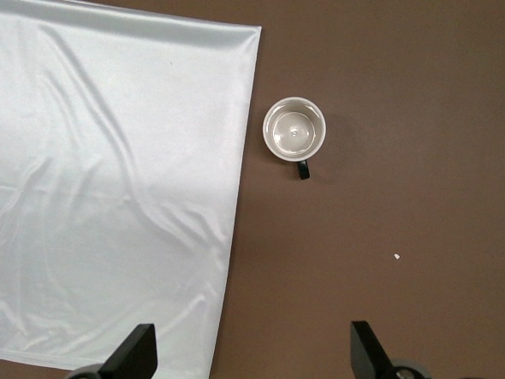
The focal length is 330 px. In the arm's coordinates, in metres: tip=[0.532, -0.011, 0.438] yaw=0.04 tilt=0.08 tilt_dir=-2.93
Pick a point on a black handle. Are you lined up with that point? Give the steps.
Black handle: pixel (303, 166)
Where the gripper would land: (287, 208)
Offset right in the image ≈ 0.028 m
Offset up in the image ≈ 0.075 m
Image right, in the arm's axes = (cos(yaw), sin(yaw)) = (cos(0.04), sin(0.04)) = (0.999, 0.040)
Image up, in the arm's axes = (-sin(yaw), cos(yaw)) = (-0.040, 0.999)
Move = offset right × image right + offset up × image up = 0.028 × (0.999, 0.040) + 0.075 × (-0.040, 0.999) = (0.025, 0.076) m
Target = tip + move = (0.532, -0.011) + (0.025, 0.076) = (0.557, 0.065) m
Length of the move = √(0.025² + 0.076²) = 0.080 m
Lined up (within 0.02 m)? 0.080 ≥ 0.02, so no
